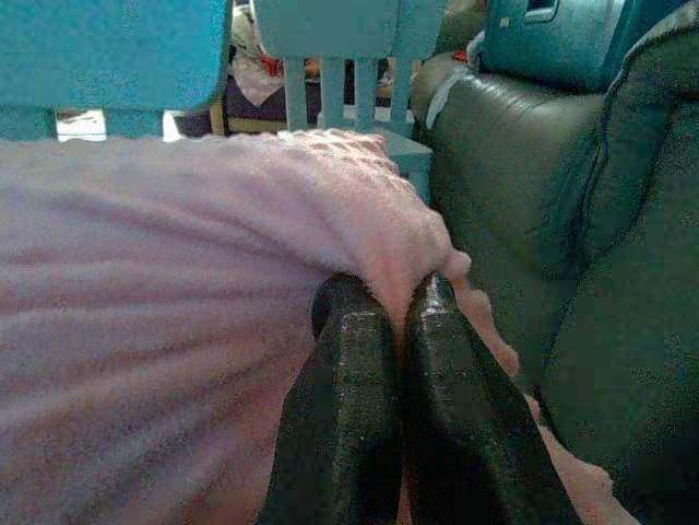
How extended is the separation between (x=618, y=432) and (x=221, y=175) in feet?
1.69

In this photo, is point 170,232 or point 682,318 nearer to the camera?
point 170,232

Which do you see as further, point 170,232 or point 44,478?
point 170,232

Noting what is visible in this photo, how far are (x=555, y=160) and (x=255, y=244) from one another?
0.49 metres

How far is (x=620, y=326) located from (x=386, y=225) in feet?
1.53

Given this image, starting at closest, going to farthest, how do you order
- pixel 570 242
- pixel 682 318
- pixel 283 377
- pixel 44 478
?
pixel 44 478
pixel 283 377
pixel 682 318
pixel 570 242

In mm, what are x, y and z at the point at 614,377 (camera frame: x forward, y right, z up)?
(472, 278, -125)

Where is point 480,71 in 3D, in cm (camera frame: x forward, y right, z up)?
(101.4, 29.4, 42.4)

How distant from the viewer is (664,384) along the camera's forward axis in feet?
1.35

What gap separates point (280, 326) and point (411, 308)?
0.116 feet

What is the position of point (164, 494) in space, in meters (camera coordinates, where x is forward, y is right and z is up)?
(0.085, -0.035, -0.045)

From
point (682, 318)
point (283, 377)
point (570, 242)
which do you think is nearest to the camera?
point (283, 377)

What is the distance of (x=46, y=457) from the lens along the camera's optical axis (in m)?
0.08

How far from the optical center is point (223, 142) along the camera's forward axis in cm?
14.1

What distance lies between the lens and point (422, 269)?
9.3 centimetres

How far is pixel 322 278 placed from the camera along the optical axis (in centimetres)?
10.3

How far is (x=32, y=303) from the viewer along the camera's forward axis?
9.4 cm

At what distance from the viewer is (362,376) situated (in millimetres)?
63

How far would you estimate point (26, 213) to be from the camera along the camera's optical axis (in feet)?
0.36

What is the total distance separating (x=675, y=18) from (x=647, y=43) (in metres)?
0.02

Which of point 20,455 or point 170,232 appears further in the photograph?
point 170,232

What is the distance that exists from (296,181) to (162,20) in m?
0.35

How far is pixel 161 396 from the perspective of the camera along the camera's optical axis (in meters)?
0.09
